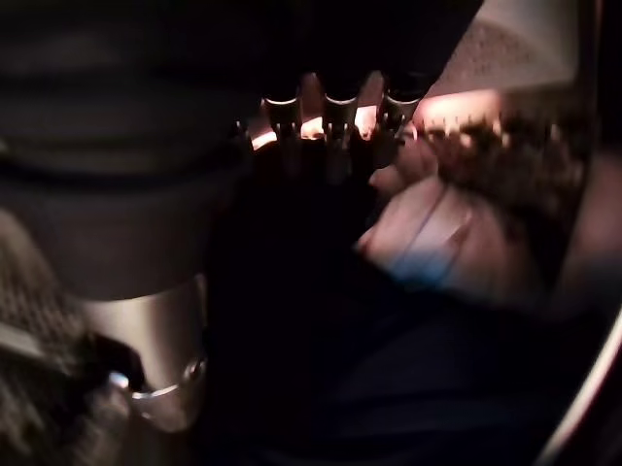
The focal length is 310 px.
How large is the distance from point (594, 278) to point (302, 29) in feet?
0.470

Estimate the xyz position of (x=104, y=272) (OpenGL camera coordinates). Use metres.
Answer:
(-0.042, -0.005, -0.068)

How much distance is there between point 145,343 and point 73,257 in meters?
0.031

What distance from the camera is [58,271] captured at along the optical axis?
0.220 feet

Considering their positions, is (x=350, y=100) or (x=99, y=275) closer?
(x=99, y=275)

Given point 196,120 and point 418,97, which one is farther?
point 418,97

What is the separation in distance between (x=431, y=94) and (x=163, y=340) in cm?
17.6

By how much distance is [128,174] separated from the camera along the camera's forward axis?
0.179 feet

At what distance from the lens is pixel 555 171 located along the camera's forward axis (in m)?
0.145

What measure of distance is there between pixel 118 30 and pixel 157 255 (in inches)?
1.67

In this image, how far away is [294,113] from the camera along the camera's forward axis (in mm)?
120

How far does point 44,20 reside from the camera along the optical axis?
3.7 cm

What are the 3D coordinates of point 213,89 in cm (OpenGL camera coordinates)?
(-1.4, 2.7, -5.3)

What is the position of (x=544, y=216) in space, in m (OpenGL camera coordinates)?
(0.115, 0.015, -0.143)

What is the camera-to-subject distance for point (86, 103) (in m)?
0.045

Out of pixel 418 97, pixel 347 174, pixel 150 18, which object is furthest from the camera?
pixel 347 174

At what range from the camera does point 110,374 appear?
0.089m

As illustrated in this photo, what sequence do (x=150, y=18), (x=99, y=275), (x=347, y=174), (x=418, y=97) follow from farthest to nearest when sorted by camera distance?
1. (x=347, y=174)
2. (x=418, y=97)
3. (x=99, y=275)
4. (x=150, y=18)

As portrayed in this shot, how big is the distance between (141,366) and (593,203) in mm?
182

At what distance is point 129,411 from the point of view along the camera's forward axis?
13.0 centimetres

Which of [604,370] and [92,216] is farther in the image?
[604,370]

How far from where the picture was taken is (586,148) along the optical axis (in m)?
0.140

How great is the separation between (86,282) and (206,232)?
0.093 ft
